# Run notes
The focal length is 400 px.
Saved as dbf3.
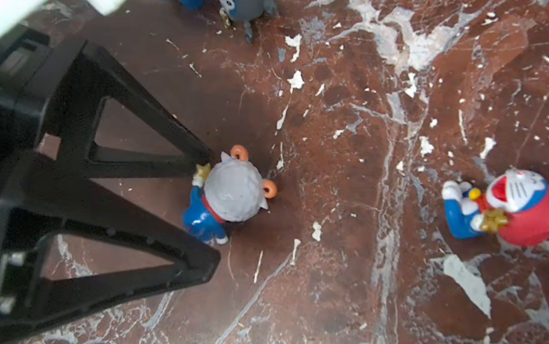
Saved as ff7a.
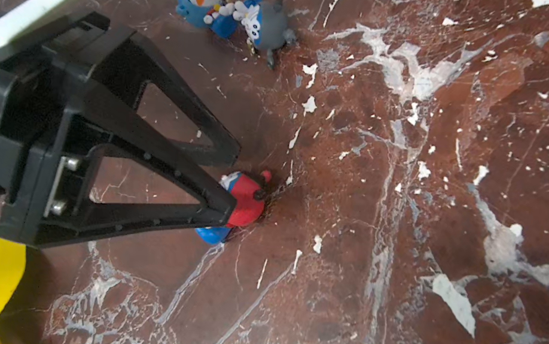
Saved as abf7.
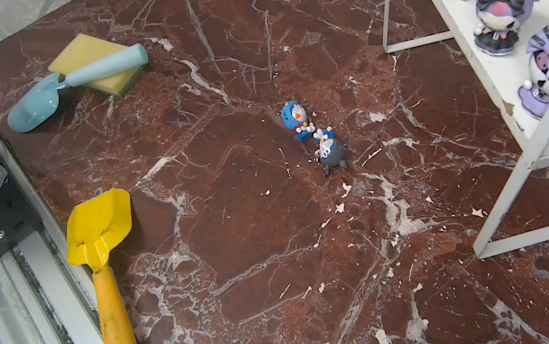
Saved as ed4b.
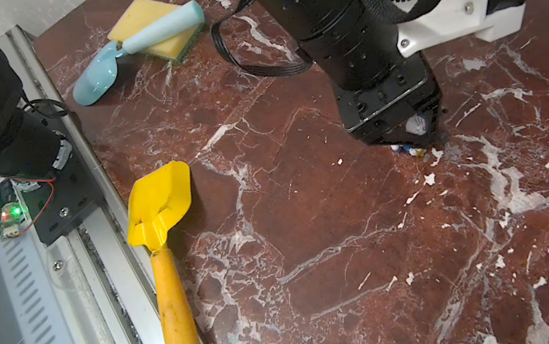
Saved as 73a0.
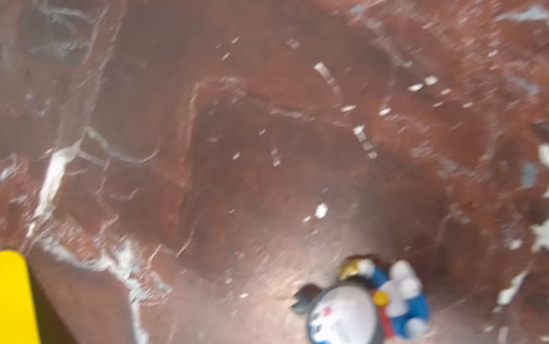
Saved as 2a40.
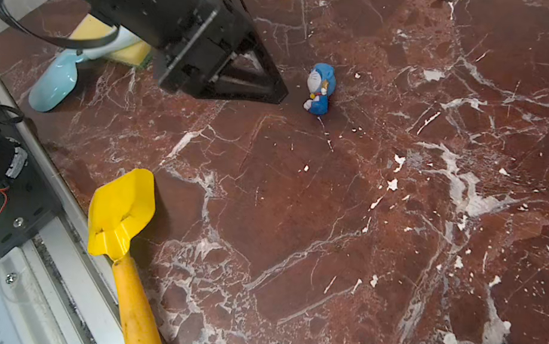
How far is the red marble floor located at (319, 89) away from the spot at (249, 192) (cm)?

Estimated: 11.6 cm.

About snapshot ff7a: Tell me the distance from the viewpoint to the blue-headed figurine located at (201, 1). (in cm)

Maybe 29.4 cm.

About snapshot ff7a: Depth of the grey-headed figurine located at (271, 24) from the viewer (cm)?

25.7 cm from the camera.

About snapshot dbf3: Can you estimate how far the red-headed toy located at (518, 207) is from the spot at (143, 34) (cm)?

Somewhere around 25.7 cm.

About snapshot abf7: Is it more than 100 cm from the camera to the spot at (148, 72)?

no

